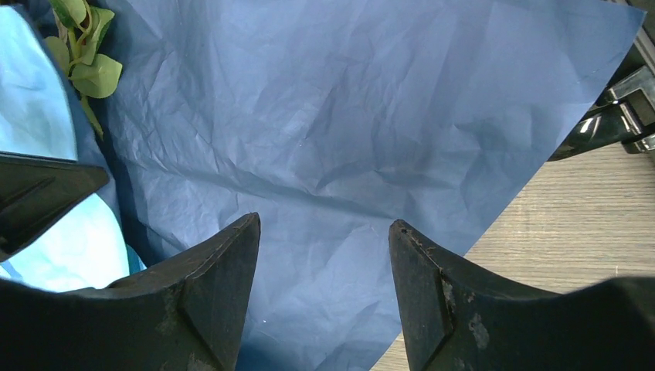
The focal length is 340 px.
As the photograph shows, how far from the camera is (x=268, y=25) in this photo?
0.622 ft

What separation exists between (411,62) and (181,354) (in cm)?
15.3

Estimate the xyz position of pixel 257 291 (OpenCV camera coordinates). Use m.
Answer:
(-0.059, 0.086, 0.274)

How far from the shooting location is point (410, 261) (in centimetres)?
10.8

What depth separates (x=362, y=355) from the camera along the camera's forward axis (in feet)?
0.841

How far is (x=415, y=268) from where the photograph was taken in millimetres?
103

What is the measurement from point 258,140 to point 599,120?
189 millimetres

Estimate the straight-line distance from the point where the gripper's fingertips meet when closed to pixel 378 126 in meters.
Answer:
0.073

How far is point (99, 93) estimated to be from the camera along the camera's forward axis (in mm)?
256

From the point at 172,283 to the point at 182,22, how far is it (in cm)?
20.0

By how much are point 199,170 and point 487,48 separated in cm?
21.1

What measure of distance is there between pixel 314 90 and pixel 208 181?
0.400ft

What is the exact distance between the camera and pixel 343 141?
20.6 cm

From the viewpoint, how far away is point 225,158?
24.6 cm

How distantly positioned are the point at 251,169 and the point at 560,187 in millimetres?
203

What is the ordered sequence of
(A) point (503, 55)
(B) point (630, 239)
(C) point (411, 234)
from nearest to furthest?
(C) point (411, 234)
(A) point (503, 55)
(B) point (630, 239)

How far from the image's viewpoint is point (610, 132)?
15.7 cm

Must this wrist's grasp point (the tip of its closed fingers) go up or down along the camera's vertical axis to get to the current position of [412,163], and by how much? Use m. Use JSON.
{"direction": "up", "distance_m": 0.030}

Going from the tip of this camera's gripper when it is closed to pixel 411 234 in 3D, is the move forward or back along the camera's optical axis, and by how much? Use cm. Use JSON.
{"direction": "back", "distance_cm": 3.2}

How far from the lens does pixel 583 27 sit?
11.8cm

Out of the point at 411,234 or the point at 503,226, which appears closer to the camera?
the point at 411,234

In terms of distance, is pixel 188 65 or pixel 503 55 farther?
pixel 188 65

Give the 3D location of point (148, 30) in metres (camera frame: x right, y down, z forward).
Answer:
(-0.127, -0.110, 0.232)

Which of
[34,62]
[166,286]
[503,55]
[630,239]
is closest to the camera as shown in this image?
[166,286]

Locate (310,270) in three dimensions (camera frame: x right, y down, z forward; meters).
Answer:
(-0.015, 0.065, 0.258)

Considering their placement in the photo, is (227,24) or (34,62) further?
(34,62)

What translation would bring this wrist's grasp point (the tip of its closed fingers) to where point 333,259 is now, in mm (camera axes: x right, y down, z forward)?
(6, 38, 101)
